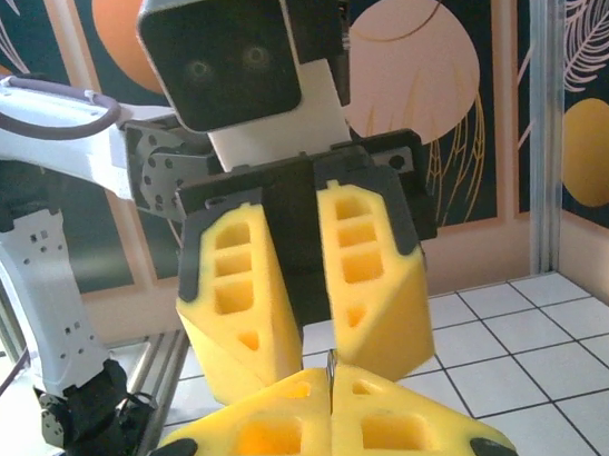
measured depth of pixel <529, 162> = 31.8 inches.
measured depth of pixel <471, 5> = 28.3 inches.
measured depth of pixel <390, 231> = 4.8 inches.
